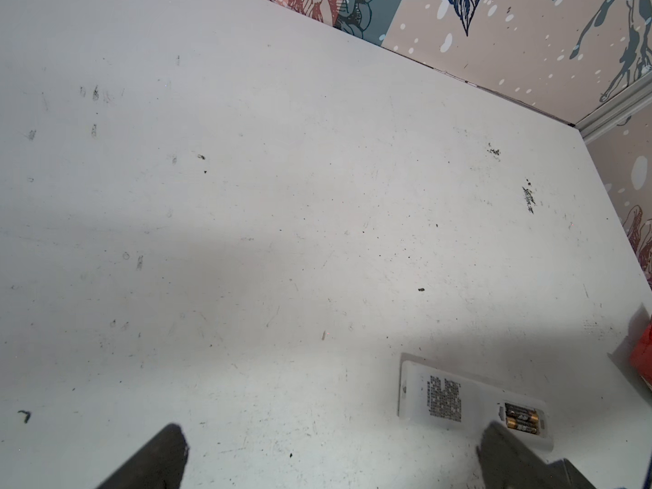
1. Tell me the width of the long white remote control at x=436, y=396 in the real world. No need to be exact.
My estimate is 5 centimeters.
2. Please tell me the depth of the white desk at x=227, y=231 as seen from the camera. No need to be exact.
About 27 centimeters.
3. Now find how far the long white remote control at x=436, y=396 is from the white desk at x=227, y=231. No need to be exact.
Just about 23 centimeters.
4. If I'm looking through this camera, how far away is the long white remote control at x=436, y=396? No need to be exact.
28 centimeters or so.
